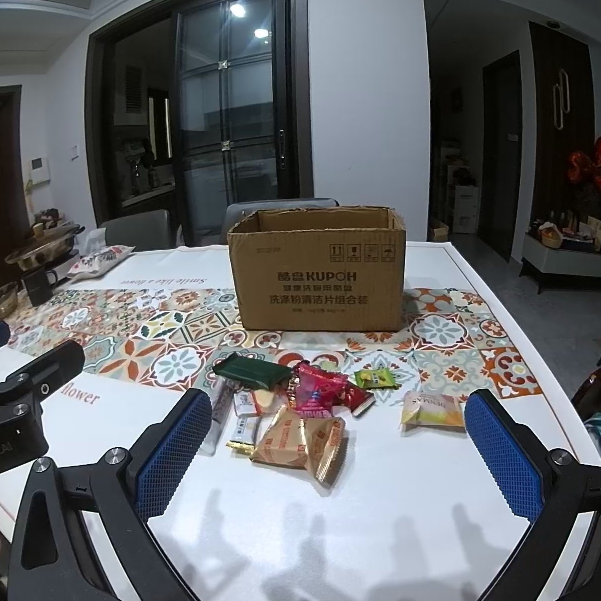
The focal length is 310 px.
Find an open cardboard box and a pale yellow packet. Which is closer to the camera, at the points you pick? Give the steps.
Open cardboard box: pixel (319, 274), depth ≈ 39.7 cm
Pale yellow packet: pixel (433, 410), depth ≈ 27.4 cm
Compare the depths: 27.4 < 39.7
Closer: pale yellow packet
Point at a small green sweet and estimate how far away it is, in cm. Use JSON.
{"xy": [375, 379], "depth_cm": 33.6}
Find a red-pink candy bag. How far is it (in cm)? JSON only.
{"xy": [322, 390], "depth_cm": 29.5}
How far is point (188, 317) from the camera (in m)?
0.493
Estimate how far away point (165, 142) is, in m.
3.142
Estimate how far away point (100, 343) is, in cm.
41.5
